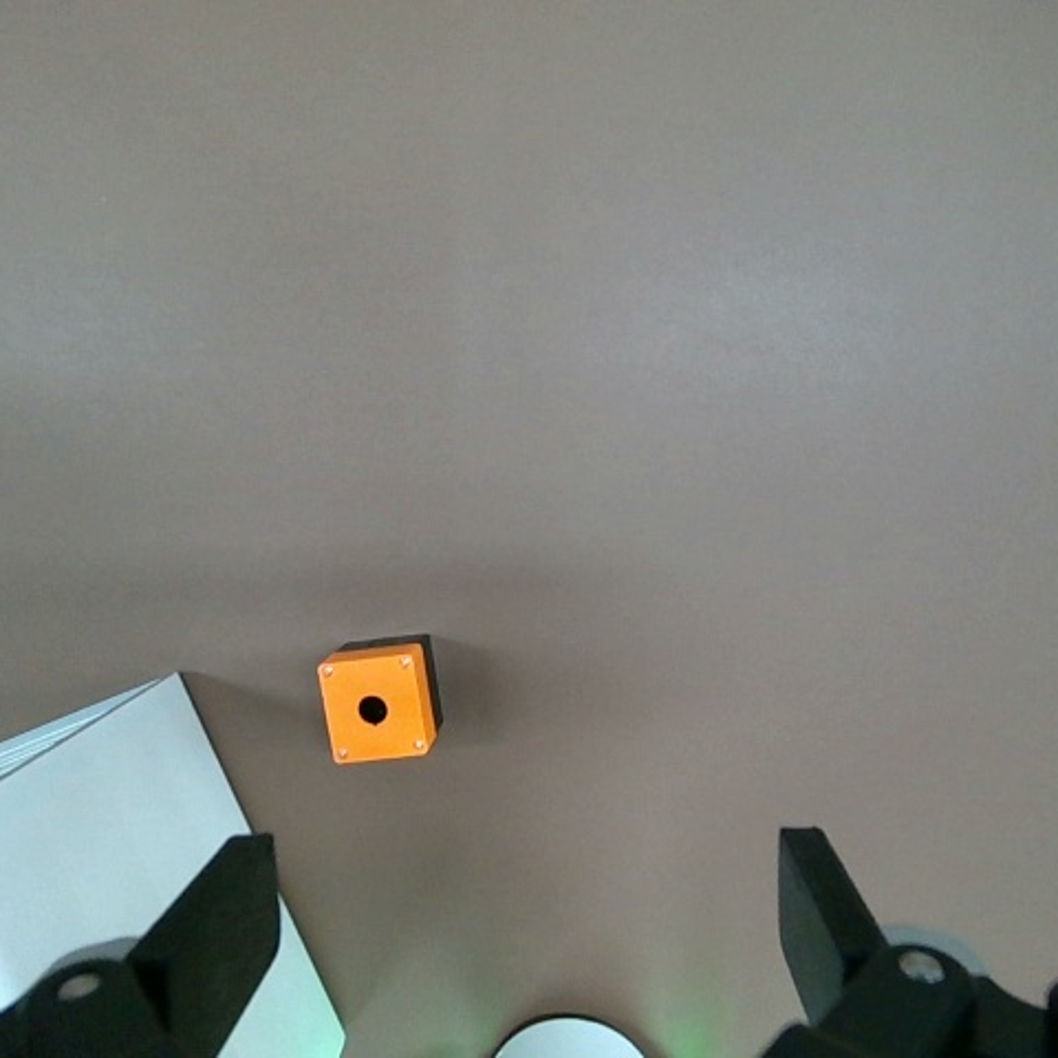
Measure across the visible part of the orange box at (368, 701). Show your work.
True size ≈ 8.3 cm
Endpoints: (325, 708), (436, 692)
Apparent size = √((436 - 325)² + (708 - 692)²) = 112 px
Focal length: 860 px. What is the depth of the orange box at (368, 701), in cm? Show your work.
Distance = focal length · true size / apparent size = 860 · 8.3 / 112 = 63.7 cm
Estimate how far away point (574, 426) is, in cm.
66.0
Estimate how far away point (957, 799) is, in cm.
69.3
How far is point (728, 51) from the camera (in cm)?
61.5
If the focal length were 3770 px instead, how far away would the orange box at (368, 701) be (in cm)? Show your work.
Distance = focal length · true size / apparent size = 3770 · 8.3 / 112 = 279.4 cm
